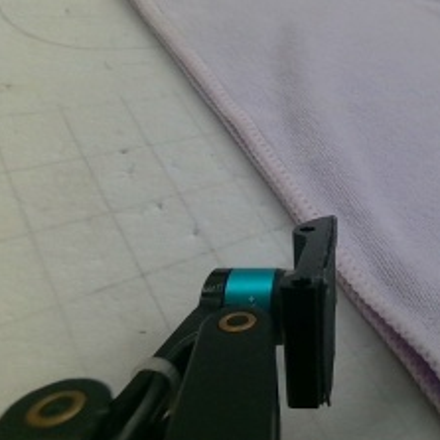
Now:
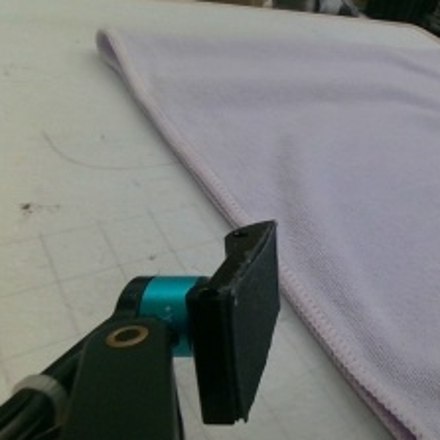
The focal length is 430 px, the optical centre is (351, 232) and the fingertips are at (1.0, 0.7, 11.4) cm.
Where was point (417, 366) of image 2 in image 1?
[432, 286]
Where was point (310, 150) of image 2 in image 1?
[316, 42]
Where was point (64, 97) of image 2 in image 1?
out of view
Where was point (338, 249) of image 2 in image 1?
[345, 152]
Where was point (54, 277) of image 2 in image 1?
[2, 166]
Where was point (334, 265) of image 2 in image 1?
[340, 168]
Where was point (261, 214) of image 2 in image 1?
[255, 107]
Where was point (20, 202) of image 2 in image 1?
out of view
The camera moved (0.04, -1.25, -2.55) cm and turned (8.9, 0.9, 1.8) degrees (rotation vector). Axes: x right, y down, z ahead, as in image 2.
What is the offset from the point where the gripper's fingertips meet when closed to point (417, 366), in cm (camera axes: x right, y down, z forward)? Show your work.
Match in image 1: (432, 286)
Lens distortion: small
Corrected for the turn = (432, 286) rotated by (-8.9, -0.9, -1.8) degrees = (430, 353)
Disparity in x = 430 - 417 = 13 px
Pixels from centre = 430 - 351 = 79 px
Depth = (focal length * move right - pixels from centre * move ahead) / disparity = (430 * 0.04 - 79 * (-2.55)) / 13 = (17.2 - (-201.45)) / 13 = 218.65 / 13 = 16.8 cm
Right of the camera = (x - centre x) * depth / focal length = (417 - 351) * 16.8 / 430 = 2.6 cm
Down from the camera = (y - centre y) * depth / focal length = (366 - 232) * 16.8 / 430 = 5.2 cm
Offset = (right, down, depth) - fingertips = (2.6, 5.2, 16.8) - (1.0, 0.7, 11.4) = (1.6, 4.5, 5.4) cm
Would the fingertips close on that exact spot? no
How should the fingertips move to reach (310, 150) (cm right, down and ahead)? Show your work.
Match in image 1: (316, 42)
Lens distortion: small
Corrected for the turn = (316, 42) rotated by (-8.9, -0.9, -1.8) degrees = (307, 118)
Disparity in y = 118 - 150 = -32 px
Pixels from centre = 118 - 232 = -114 px
Depth = (focal length * move down - pixels from centre * move ahead) / disparity = (430 * (-1.25) - (-114) * (-2.55)) / (-32) = (-537.5 - 290.7) / (-32) = -828.2 / (-32) = 25.9 cm
Right of the camera = (x - centre x) * depth / focal length = (310 - 351) * 25.9 / 430 = -2.5 cm
Down from the camera = (y - centre y) * depth / focal length = (150 - 232) * 25.9 / 430 = -4.9 cm
Offset = (right, down, depth) - fingertips = (-2.5, -4.9, 25.9) - (1.0, 0.7, 11.4) = (-3.5, -5.6, 14.5) cm
Would the fingertips close on that exact spot? no
